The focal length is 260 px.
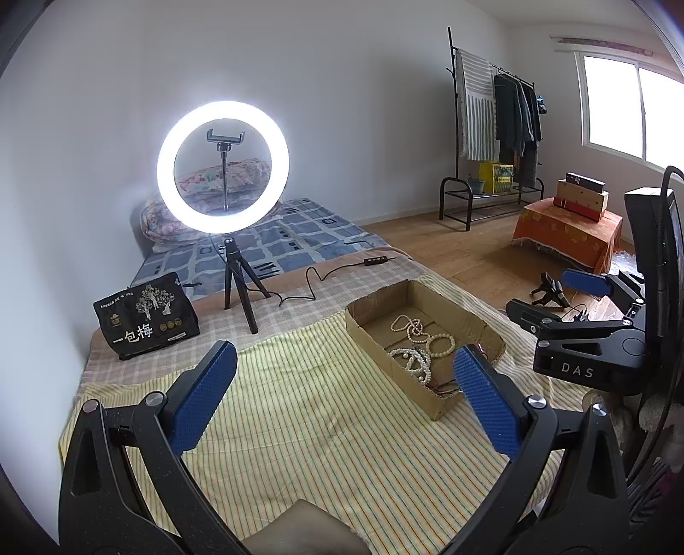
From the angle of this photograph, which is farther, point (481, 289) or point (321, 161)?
point (321, 161)

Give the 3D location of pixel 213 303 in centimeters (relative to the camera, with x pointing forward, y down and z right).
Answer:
(62.7, 8.8, -34.0)

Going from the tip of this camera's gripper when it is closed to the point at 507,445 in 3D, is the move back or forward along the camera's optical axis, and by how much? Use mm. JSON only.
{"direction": "back", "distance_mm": 72}

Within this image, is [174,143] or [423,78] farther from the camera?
[423,78]

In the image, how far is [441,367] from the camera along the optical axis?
15.45 inches

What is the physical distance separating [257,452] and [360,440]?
0.143 meters

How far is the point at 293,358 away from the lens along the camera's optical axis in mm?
449

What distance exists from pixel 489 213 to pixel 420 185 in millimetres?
738

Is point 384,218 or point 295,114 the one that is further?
point 384,218

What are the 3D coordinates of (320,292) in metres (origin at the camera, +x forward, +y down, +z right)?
(0.642, 0.056, -0.055)

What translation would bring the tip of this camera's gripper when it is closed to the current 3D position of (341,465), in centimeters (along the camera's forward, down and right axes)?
(13.9, 21.6, -0.2)

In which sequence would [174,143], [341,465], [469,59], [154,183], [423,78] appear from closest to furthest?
[341,465] < [174,143] < [154,183] < [469,59] < [423,78]

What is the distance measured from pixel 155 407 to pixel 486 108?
2.434m

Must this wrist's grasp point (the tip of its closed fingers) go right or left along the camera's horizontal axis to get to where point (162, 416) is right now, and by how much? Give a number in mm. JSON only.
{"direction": "left", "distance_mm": 57}

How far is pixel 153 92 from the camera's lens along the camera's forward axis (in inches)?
40.25

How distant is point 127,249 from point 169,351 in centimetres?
71.1

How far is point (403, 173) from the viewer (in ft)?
6.658

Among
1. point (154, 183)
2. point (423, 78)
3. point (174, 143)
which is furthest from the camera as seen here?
point (423, 78)

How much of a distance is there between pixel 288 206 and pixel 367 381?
132.2 centimetres

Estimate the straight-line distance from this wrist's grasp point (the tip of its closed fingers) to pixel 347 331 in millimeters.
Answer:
381

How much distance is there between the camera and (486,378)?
0.268ft

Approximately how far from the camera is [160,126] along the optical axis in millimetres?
1145

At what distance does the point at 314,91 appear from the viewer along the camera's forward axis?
1.475 meters

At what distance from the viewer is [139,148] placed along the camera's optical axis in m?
1.062

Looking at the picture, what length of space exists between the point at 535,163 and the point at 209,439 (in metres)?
2.829

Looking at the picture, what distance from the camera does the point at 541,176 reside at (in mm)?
2244

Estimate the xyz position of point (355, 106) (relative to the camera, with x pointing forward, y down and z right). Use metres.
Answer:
(1.631, -1.171, 0.086)
